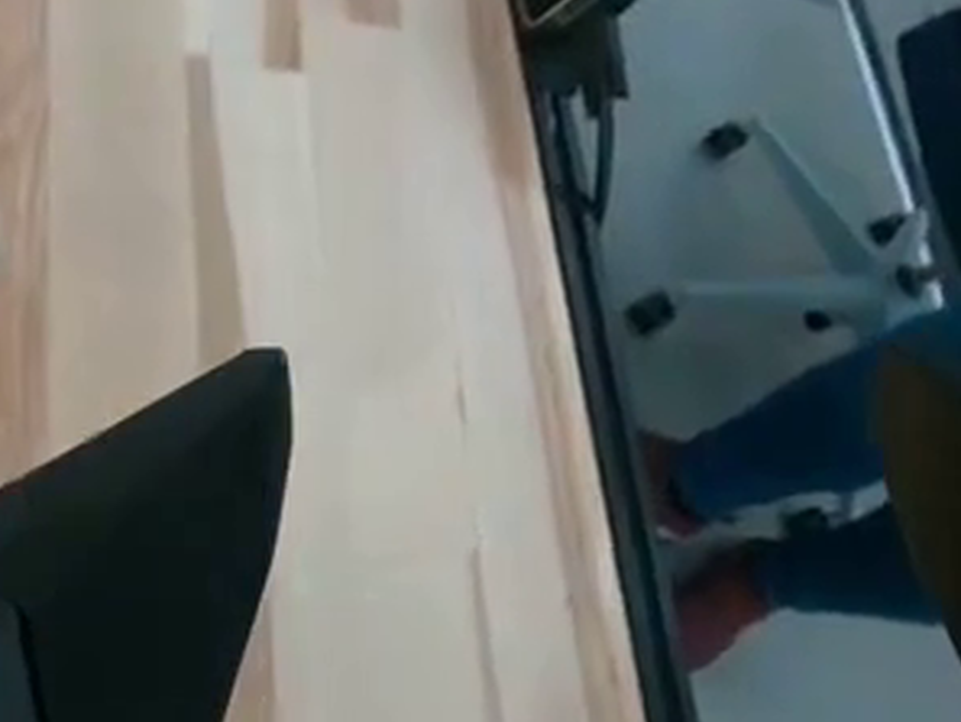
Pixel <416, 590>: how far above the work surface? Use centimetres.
0.0 centimeters

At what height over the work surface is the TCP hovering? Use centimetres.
22.3 centimeters

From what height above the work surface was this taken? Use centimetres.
31.0 centimeters

